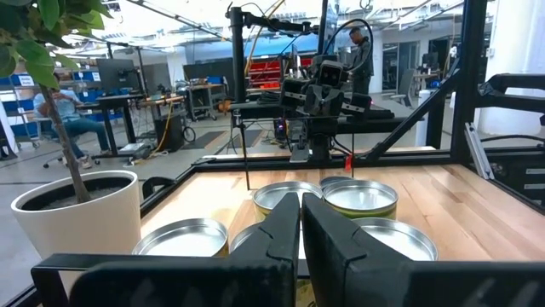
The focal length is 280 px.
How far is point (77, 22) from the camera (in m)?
0.287
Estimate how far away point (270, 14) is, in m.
1.269
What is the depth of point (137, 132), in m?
5.095
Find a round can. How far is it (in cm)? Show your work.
Pixel: (193, 237)
Edge pixels: (144, 237), (226, 237)
Size in the image = 226 − 144 = 82 px
Real size ≈ 6.3 cm
Depth = focal length × real size ÷ size in the image = 280 × 6.3 ÷ 82 = 21.5 cm
